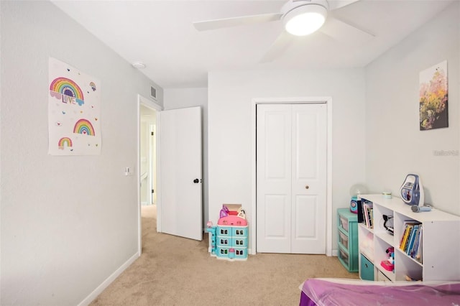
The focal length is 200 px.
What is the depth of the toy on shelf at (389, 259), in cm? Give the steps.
Endpoints: (390, 246), (389, 271)
Actual size: about 22.3 cm
Apparent size = sqrt((390 - 389)^2 + (271 - 246)^2) = 25 px
Depth = focal length * actual size / apparent size = 200 * 22.3 / 25 = 178.4 cm
